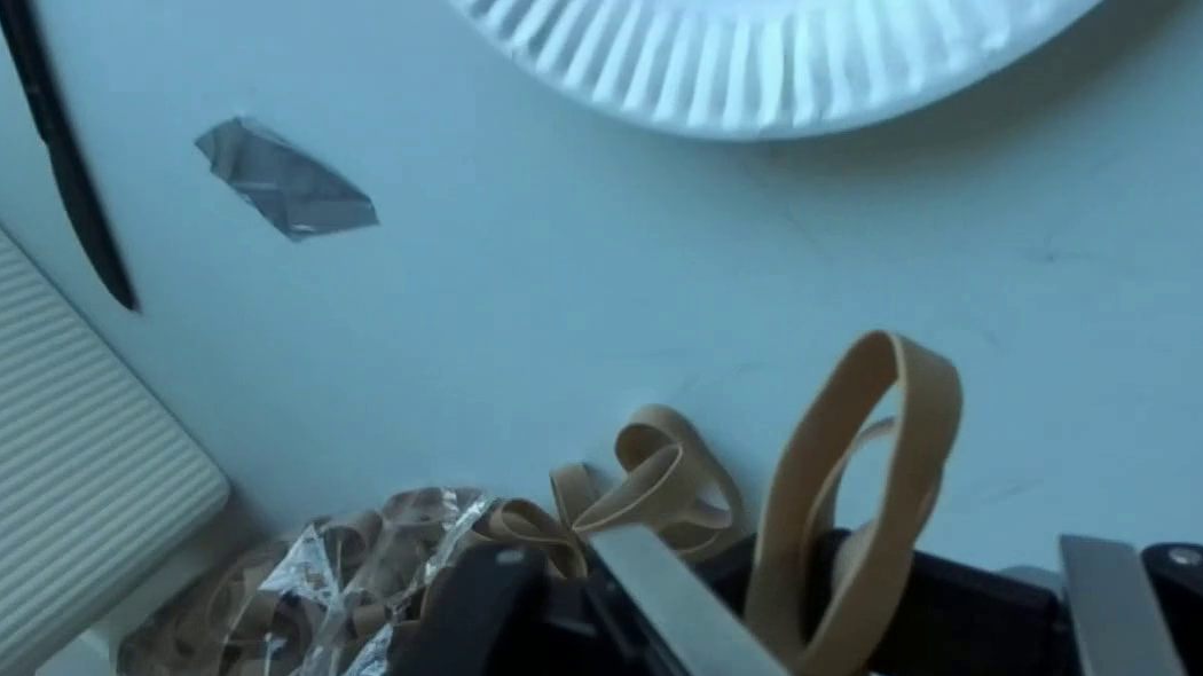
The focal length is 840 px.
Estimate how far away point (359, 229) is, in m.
0.31
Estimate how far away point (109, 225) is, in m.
0.36
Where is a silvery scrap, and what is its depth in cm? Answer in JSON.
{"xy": [285, 177], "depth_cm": 30.8}
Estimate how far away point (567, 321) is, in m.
0.29
